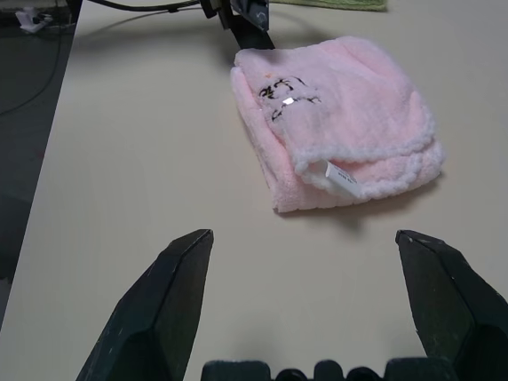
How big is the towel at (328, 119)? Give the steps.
True span: about 12.8 cm
Edge pixels: (251, 142), (418, 93)
Apparent span = sqrt((418 - 251)^2 + (142 - 93)^2) = 174 px
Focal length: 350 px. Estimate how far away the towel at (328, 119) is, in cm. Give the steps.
Depth = focal length * true span / apparent span = 350 * 12.8 / 174 = 25.7 cm
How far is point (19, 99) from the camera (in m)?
1.719
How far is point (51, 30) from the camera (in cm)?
220.1
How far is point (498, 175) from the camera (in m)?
0.255
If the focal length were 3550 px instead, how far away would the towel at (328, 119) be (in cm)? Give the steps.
Depth = focal length * true span / apparent span = 3550 * 12.8 / 174 = 261.1 cm
